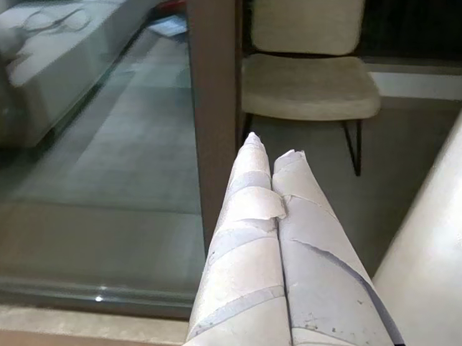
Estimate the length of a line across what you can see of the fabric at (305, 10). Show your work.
Actual size ≈ 52.5 cm
Edges: (253, 9), (362, 12)
Size in the image = √((362 − 253)² + (12 − 9)²) = 109 px
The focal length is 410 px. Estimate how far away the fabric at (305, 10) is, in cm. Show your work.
Distance = focal length × actual size ÷ size in the image = 410 × 52.5 ÷ 109 = 197.5 cm
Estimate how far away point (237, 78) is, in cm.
76.6
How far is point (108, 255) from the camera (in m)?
1.20
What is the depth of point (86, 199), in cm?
104.7
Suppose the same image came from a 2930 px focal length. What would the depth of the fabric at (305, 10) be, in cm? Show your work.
Distance = focal length × actual size ÷ size in the image = 2930 × 52.5 ÷ 109 = 1411.2 cm
